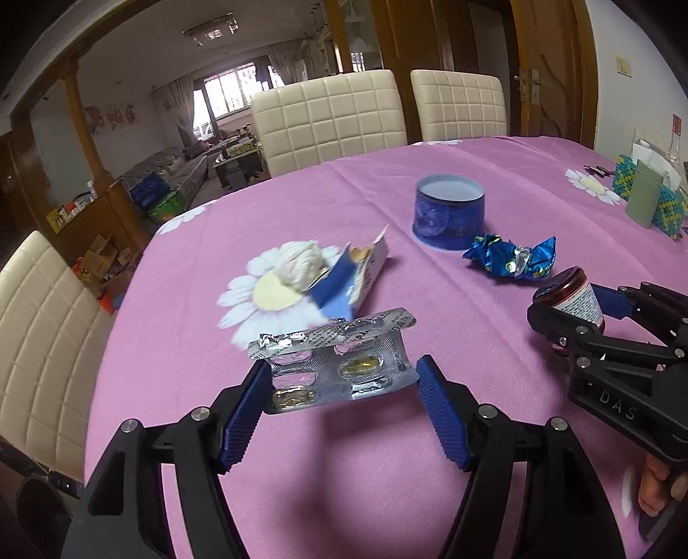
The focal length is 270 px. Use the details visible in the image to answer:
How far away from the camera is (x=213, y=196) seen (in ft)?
9.33

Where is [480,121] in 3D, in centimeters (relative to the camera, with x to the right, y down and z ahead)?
(46.5, -58.7, 67.9)

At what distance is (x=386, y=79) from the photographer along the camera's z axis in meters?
0.54

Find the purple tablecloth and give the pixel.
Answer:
(430,310)

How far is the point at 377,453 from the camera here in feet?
0.43

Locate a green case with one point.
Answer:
(643, 199)

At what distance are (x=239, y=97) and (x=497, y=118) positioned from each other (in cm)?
559.5

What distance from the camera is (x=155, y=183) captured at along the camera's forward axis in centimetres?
198.2

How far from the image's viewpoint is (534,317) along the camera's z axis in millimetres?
132

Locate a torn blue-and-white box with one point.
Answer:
(348,280)

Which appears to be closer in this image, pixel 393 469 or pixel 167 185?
pixel 393 469

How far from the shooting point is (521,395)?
134 mm

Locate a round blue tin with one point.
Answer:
(449, 214)

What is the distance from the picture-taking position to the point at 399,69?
135.3cm

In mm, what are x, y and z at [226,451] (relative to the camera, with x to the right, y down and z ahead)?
(-35, 47, 63)

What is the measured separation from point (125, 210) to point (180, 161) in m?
3.12

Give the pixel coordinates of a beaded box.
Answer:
(668, 211)

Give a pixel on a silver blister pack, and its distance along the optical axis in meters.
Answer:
[339, 361], 0.124 meters

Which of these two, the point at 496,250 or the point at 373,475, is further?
the point at 496,250

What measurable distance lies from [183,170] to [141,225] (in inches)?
86.89

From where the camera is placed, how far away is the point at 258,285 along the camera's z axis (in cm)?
25.3

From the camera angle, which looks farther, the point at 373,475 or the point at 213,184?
the point at 213,184

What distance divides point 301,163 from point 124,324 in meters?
0.57
